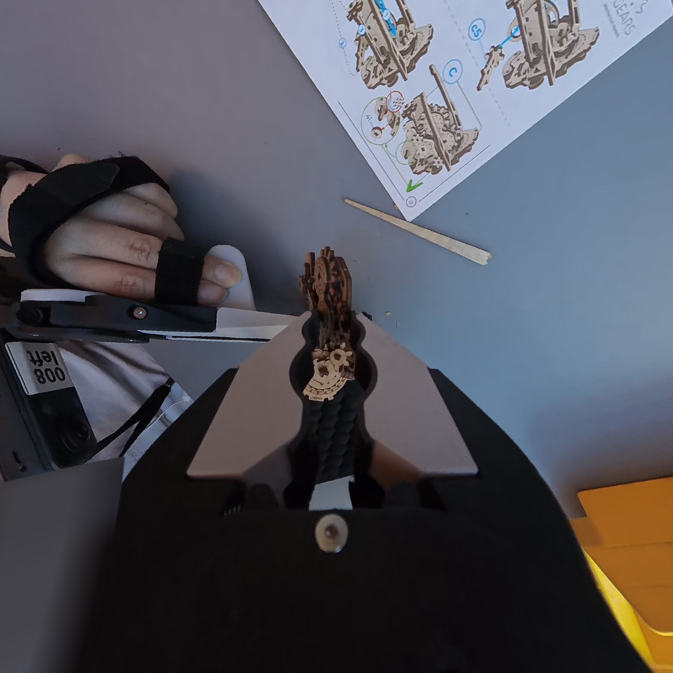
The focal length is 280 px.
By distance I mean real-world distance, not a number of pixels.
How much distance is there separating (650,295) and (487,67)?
0.172 m

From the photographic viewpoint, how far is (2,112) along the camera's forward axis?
8.20 inches

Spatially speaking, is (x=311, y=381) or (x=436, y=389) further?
(x=311, y=381)

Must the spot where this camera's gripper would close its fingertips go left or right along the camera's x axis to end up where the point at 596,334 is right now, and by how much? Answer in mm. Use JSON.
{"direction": "right", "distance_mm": 185}

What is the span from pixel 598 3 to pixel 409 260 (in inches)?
5.59

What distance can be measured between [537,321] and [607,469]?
0.536ft

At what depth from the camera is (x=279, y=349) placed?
10.4 centimetres

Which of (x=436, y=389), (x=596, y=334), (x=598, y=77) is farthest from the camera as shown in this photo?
(x=596, y=334)

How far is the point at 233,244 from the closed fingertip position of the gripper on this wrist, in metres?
0.120

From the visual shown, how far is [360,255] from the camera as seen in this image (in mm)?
206

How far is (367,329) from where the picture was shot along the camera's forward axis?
11.5cm

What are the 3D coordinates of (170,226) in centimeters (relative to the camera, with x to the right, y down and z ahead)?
(-10.5, -7.0, 17.9)

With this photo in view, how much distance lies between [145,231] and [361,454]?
0.589ft

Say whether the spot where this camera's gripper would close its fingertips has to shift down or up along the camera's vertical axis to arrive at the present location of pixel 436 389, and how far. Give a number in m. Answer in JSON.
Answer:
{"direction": "down", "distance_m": 0.029}

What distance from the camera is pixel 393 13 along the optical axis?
5.76 inches

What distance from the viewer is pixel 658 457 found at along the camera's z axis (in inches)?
9.17

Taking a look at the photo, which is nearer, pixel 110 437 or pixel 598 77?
pixel 598 77

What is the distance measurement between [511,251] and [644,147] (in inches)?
2.99

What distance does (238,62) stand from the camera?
169 millimetres

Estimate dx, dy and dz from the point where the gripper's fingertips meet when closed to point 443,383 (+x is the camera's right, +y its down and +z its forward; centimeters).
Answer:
(3.5, 2.8, -6.5)

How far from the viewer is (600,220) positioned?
0.556ft

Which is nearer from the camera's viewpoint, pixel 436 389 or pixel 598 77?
pixel 436 389

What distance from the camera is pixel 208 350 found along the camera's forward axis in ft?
0.900

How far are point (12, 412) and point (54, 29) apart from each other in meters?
0.236

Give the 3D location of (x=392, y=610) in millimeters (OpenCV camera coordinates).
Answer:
(8, 40, 42)

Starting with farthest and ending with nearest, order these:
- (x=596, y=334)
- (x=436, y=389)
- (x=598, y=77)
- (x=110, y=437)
(x=110, y=437) → (x=596, y=334) → (x=598, y=77) → (x=436, y=389)

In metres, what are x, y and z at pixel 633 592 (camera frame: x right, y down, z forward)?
(0.199, 0.172, 0.189)
